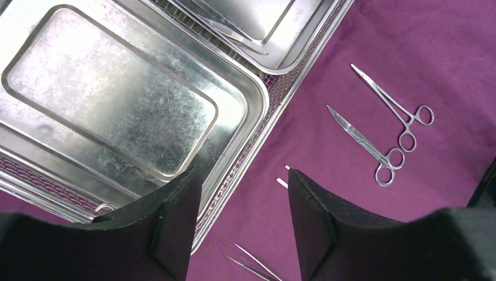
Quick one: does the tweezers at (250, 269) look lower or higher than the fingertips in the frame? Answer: Lower
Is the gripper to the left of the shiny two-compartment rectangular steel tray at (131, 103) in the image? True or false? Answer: False
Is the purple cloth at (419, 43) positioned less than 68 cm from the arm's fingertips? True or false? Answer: True
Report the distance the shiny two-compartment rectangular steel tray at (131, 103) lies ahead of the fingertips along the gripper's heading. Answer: 4.0 in
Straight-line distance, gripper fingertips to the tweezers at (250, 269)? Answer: 7.2 in
